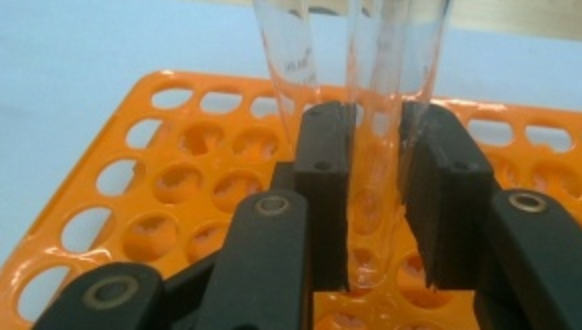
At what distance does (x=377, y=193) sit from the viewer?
90 millimetres

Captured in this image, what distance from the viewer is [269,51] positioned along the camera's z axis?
0.129 m

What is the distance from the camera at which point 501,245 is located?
0.219 ft

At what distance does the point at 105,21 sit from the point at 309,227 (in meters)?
0.313

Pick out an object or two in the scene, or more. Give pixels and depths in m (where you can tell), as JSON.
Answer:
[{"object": "clear glass tube", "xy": [391, 93]}, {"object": "orange rack", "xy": [169, 153], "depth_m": 0.173}]

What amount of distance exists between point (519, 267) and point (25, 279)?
0.475 feet

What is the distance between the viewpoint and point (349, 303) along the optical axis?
0.128 meters

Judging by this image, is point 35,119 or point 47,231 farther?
point 35,119

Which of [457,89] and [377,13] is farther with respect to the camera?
[457,89]

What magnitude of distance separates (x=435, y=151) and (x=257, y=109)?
0.381 feet

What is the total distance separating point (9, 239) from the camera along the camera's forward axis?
0.216 meters

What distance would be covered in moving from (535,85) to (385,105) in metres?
0.214

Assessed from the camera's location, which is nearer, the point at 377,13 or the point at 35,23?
the point at 377,13

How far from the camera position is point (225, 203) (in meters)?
0.158

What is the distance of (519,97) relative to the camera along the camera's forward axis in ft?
0.787

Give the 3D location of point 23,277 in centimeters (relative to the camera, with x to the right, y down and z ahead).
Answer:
(-8.2, 3.4, 14.7)

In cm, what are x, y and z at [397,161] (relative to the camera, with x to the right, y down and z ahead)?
(2.2, -0.1, 8.7)

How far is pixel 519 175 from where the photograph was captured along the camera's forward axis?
14.9cm
